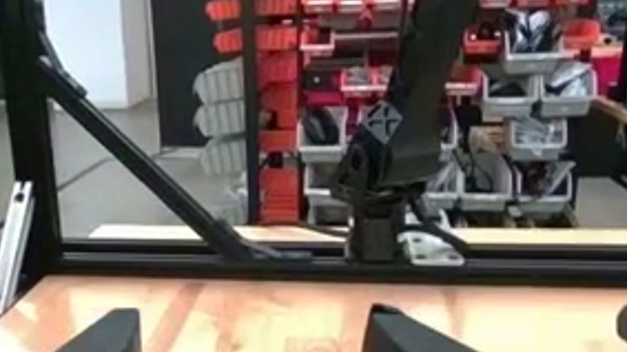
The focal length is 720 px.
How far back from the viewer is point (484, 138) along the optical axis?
2.36 metres

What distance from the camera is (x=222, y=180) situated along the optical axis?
3.05 m

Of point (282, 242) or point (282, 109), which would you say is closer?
point (282, 242)

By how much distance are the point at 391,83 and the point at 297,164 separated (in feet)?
6.42

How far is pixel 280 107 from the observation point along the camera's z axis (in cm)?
260.1

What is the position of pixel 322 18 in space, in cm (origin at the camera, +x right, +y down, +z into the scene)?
(1.7, -51.9, 244.4)

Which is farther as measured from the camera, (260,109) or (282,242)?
(260,109)

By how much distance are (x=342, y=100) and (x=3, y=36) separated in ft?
5.93

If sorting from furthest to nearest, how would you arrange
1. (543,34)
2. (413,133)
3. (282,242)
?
1. (543,34)
2. (282,242)
3. (413,133)

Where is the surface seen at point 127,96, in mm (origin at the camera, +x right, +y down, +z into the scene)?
(-1305, -560, 4889)

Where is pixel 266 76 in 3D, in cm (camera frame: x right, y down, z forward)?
(-17.6, -35.5, 259.2)

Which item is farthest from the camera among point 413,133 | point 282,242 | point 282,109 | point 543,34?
point 282,109

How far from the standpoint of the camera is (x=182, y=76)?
4350mm

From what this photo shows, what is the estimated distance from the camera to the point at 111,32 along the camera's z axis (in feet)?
15.78

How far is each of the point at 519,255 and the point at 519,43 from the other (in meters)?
1.55

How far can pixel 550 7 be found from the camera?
2.19 meters

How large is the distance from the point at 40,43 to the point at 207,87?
7.029ft

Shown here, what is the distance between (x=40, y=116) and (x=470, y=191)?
1.87m

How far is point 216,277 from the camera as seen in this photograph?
730mm

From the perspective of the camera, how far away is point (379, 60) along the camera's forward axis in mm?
2427

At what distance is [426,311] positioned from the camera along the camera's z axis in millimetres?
654

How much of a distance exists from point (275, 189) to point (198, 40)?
1835 mm
